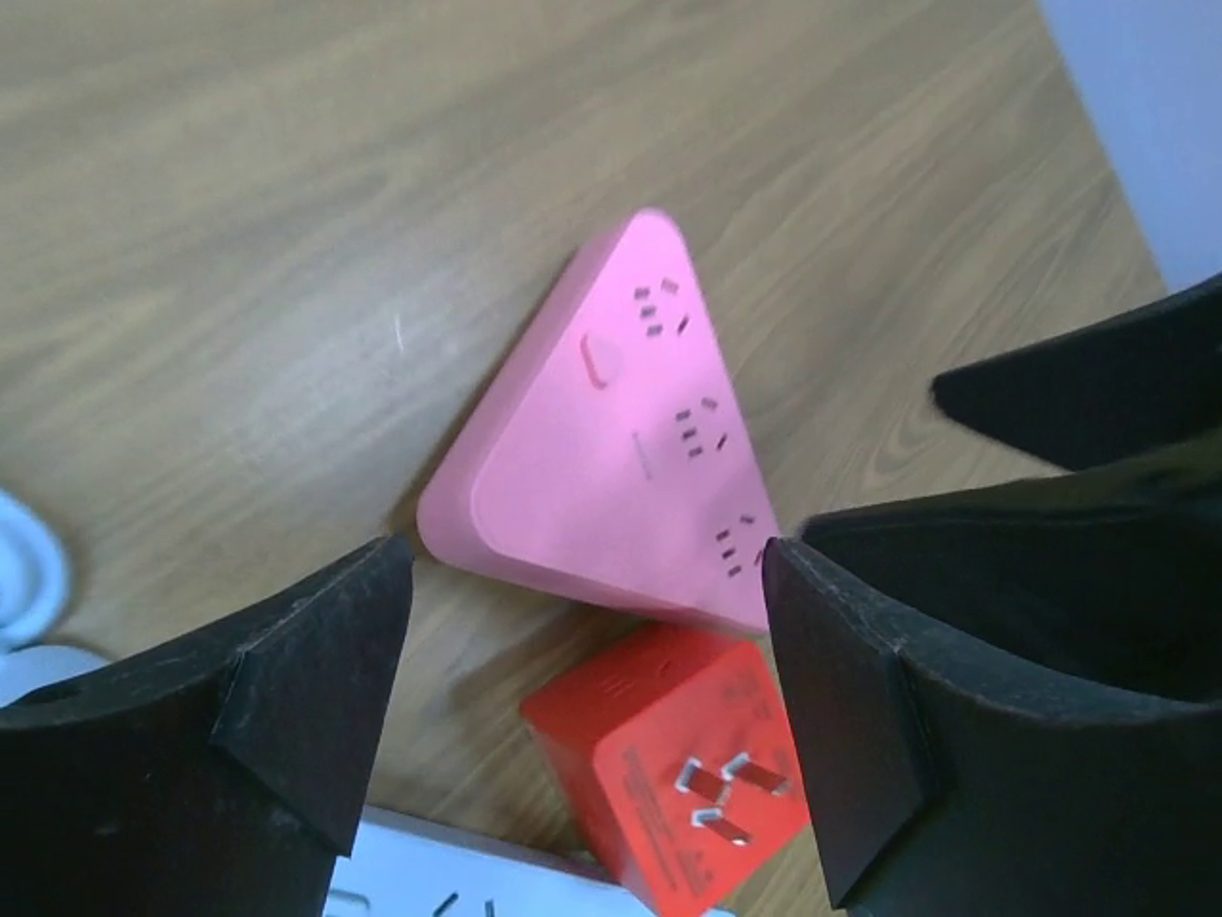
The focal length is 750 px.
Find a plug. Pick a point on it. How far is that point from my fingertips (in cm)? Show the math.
Where the fingertips would meet: at (586, 550), depth ~ 14.9 cm
Plug: at (663, 736), depth ~ 20.0 cm
Forward = object depth - fingertip depth = 20.0 - 14.9 = 5.1 cm
Right of the fingertips ~ 1.8 cm
Down from the fingertips ~ 5.5 cm
Distance = sqrt(forward**2 + right**2 + down**2) = sqrt(5.1**2 + 1.8**2 + 5.5**2) = 7.7 cm
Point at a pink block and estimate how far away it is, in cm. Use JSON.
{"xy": [600, 482], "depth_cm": 21.7}
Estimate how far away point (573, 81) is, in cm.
27.7
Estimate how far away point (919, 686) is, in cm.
7.6
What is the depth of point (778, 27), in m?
0.34
